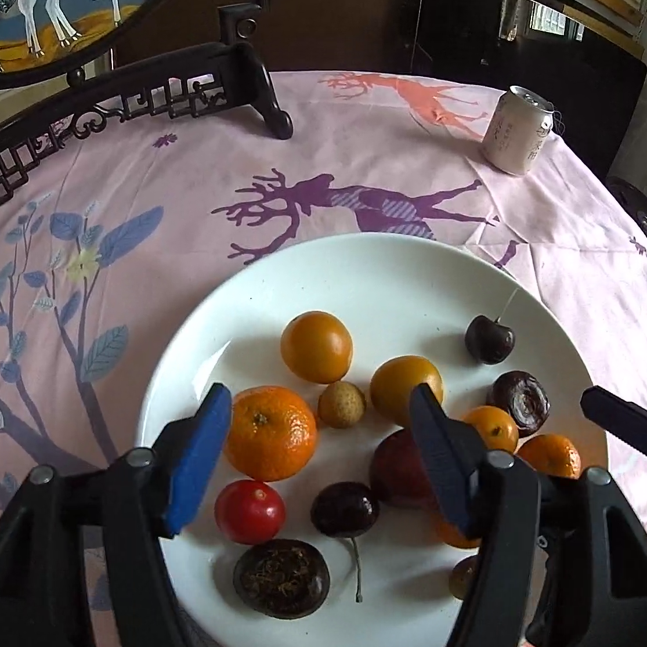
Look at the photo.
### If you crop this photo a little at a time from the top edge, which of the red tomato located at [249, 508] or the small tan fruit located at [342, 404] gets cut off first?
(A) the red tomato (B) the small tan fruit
B

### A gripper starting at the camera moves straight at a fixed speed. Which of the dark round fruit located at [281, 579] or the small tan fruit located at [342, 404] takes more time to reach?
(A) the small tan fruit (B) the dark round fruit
A

